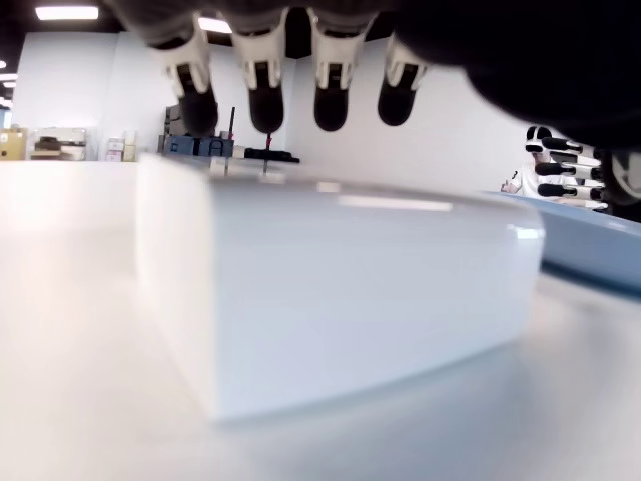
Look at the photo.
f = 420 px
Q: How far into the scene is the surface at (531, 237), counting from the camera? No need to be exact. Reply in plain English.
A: It's roughly 3 inches from the lens.
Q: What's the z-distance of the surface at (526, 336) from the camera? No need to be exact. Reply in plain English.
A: Close to 3 inches.
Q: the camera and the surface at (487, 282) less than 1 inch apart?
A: no
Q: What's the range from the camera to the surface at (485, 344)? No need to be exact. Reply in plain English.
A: Roughly 3 inches from the viewpoint.
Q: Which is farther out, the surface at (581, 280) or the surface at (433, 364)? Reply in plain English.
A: The surface at (581, 280).
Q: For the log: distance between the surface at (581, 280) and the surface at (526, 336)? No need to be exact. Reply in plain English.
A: ~3 inches
